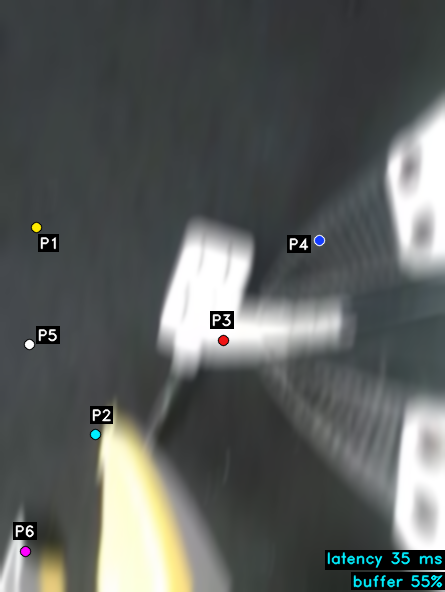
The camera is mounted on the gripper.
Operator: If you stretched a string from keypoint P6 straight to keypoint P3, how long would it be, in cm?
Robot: They're about 8.3 cm apart.
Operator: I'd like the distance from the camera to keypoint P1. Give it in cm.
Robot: Its depth is about 20.4 cm.
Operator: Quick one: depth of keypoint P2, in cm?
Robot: Maybe 19.8 cm.
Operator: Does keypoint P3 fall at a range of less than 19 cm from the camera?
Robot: Yes.
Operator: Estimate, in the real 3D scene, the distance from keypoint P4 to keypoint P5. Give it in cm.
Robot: Estimated: 15.8 cm.
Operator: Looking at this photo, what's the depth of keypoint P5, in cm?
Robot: 20.3 cm, roughly.
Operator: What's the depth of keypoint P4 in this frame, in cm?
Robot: Somewhere near 10.0 cm.
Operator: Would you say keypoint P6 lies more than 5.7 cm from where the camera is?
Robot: Yes.
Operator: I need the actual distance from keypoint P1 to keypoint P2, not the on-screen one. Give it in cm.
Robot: About 10.3 cm, straight-line.
